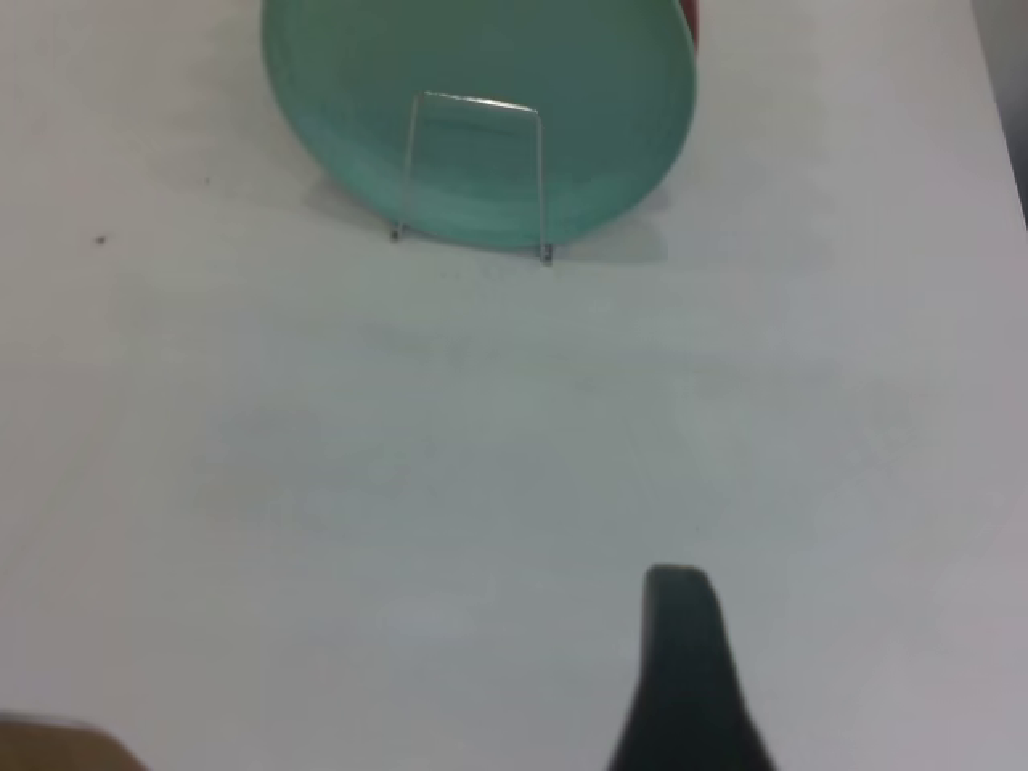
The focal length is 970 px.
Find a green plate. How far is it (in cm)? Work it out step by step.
Location: (604, 68)
Endpoints: (291, 123), (689, 123)
Size in pixels = 689 - 291 = 398 px
Physical size ≈ 20.4 cm
Depth = focal length · physical size / size in pixels = 970 · 20.4 / 398 = 49.7 cm
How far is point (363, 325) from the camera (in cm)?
50.9
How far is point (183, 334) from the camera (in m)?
0.499
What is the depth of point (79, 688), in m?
0.407
